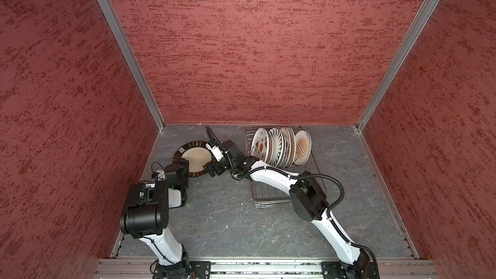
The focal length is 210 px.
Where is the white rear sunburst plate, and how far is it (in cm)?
(303, 144), 101.1 cm
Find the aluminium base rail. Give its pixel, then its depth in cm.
(222, 273), 76.5 cm
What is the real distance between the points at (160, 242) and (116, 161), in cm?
49.0
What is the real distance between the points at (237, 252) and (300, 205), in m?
0.379
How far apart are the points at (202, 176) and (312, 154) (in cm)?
53.9
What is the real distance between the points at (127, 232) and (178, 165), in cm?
34.1
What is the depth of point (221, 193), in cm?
95.9
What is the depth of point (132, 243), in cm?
81.7
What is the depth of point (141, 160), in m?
1.065
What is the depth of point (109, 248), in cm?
83.2
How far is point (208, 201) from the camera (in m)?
0.937
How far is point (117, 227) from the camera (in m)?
0.871
